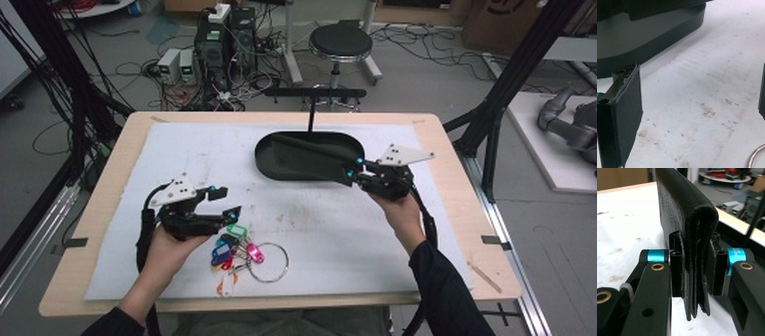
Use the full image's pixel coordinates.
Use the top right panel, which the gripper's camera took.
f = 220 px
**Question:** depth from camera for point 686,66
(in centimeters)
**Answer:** 30.6 centimeters

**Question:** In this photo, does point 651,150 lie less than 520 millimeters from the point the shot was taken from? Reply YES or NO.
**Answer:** YES

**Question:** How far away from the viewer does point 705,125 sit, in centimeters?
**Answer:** 23.5 centimeters

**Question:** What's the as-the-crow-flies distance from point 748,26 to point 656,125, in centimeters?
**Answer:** 28.6 centimeters

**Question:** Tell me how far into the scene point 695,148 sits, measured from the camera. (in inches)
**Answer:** 8.4 inches

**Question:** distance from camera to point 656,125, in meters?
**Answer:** 0.230 meters

